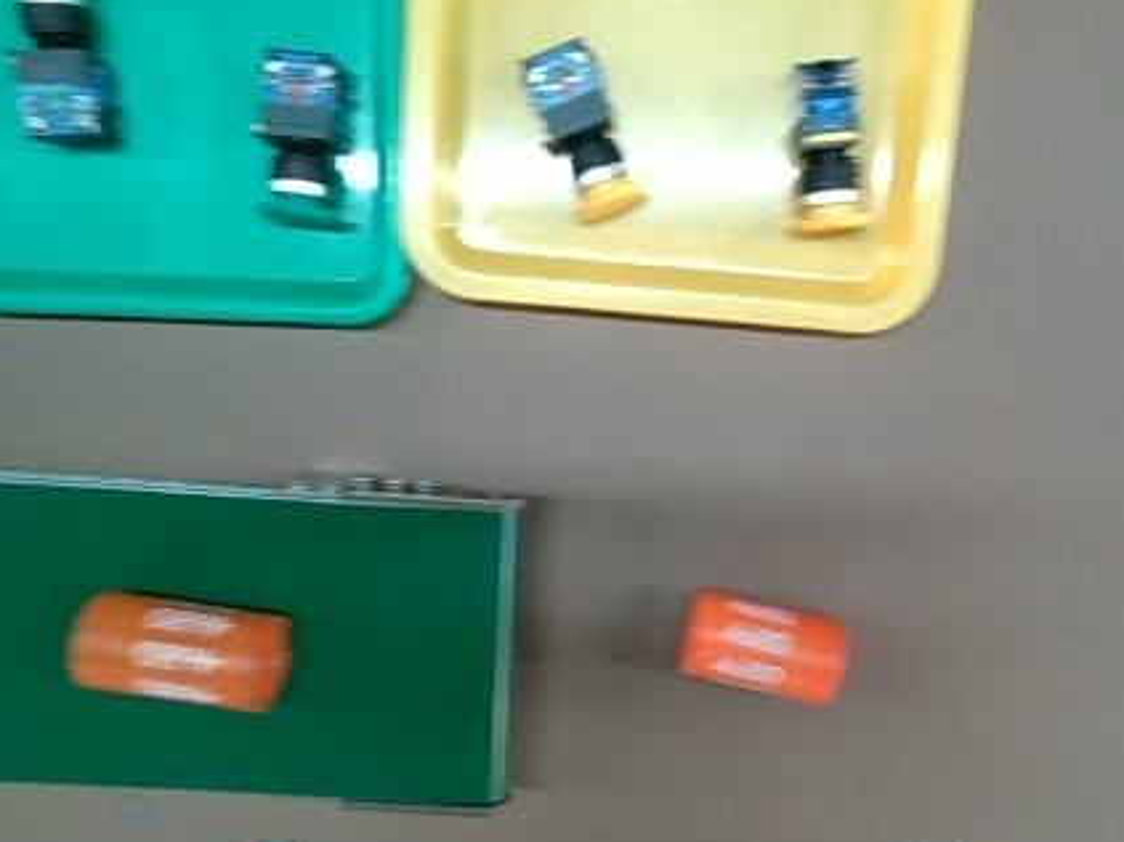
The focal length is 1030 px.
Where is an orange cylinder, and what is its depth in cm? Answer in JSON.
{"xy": [152, 646], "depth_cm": 47.2}
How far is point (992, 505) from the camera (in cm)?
56.2
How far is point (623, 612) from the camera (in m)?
0.566
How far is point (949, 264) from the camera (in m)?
0.537
